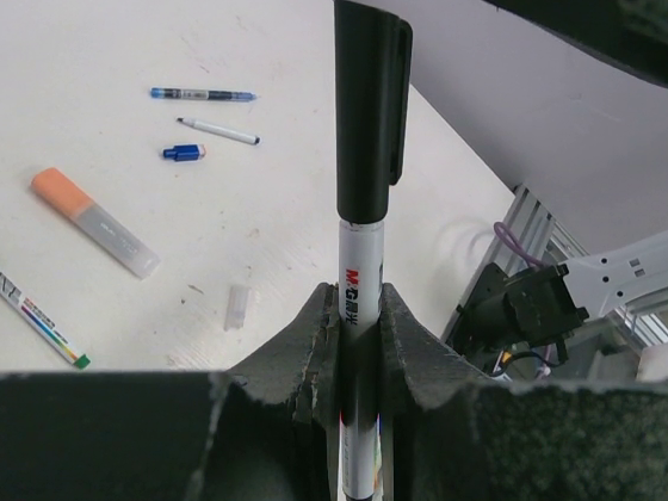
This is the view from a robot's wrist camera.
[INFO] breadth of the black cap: 1.3 centimetres
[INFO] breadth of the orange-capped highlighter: 2.3 centimetres
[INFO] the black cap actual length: 4.0 centimetres
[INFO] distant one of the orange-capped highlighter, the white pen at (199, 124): The white pen
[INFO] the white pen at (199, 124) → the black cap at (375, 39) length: 45.6 centimetres
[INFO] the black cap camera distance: 8.0 centimetres
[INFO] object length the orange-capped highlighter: 11.9 centimetres
